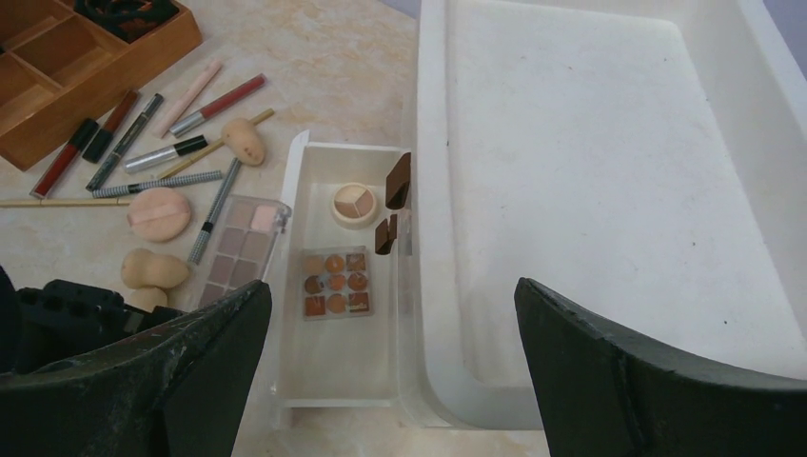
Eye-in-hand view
Trimming the image upward from its lower edge, which of the eyeshadow palette seen at (334, 276) or the small round compact seen at (354, 207) is the last to be trimmed off?
The small round compact.
Is nudging the small round compact seen at (354, 207) to the left in the camera frame the way to close the gap between it and the gripper?
No.
If grasping right here misses the eyeshadow palette seen at (334, 276), should the retry be further to the right or left in the camera view?
Left.
With pixel rows counted downward from the top edge, which has the smaller row number, the small round compact seen at (354, 207) or the eyeshadow palette seen at (334, 276)?
The small round compact.
